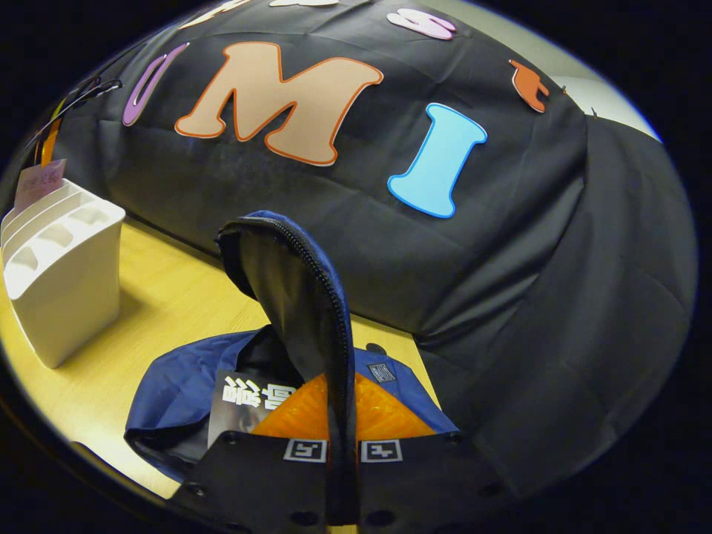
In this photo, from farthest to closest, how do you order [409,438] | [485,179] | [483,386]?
[483,386] > [485,179] > [409,438]

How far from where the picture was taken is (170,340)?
26.5cm

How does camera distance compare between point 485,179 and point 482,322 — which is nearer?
point 485,179

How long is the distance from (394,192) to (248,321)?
41.3 centimetres

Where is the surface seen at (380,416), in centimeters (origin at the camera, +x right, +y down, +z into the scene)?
(1.2, 7.5, 8.6)

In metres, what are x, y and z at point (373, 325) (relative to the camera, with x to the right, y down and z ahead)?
(0.048, 0.176, 0.615)

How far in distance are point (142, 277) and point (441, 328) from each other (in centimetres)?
75.7

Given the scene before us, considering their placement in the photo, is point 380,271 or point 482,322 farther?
point 482,322

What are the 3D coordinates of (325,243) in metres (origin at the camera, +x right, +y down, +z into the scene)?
(-0.063, -0.057, 0.500)

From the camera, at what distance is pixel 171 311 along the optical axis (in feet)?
1.04

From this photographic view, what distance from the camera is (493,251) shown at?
1.769ft

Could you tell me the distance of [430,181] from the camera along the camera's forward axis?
1.506ft

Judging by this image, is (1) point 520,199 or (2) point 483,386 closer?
(1) point 520,199

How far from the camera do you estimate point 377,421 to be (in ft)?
0.27

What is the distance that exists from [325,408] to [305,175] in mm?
453

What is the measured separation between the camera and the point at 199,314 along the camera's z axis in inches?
13.96

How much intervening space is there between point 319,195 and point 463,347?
648 millimetres

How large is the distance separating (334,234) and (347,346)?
1.348ft

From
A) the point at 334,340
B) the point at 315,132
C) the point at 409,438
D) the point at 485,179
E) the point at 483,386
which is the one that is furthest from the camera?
the point at 483,386

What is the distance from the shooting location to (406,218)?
19.27 inches

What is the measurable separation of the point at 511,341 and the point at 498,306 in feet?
0.48

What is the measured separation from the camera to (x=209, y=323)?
35.0cm

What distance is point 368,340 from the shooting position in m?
0.54
